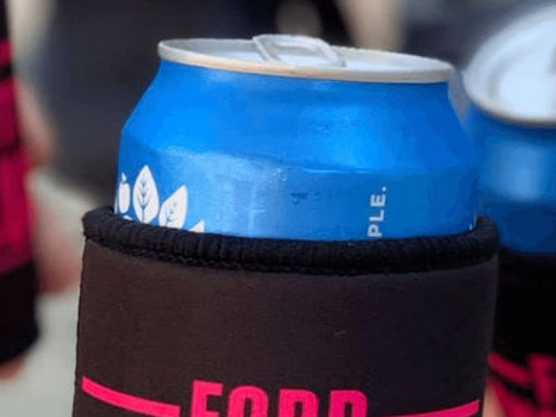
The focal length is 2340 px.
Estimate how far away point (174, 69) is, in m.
0.44
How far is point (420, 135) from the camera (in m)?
0.42
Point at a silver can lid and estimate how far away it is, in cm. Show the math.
Pixel: (306, 59)
Opposite edges: (158, 48), (451, 73)
Apparent size = sqrt((451 - 158)^2 + (73 - 48)^2) = 294 px
Real size ≈ 5.4 cm
Depth = focal length * real size / apparent size = 2340 * 5.4 / 294 = 43.0 cm
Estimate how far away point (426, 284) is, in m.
0.42
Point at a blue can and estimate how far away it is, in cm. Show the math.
Pixel: (296, 142)
Opposite edges: (125, 133), (474, 154)
Apparent size = sqrt((474 - 125)^2 + (154 - 133)^2) = 350 px
Real size ≈ 6.3 cm
Depth = focal length * real size / apparent size = 2340 * 6.3 / 350 = 42.1 cm
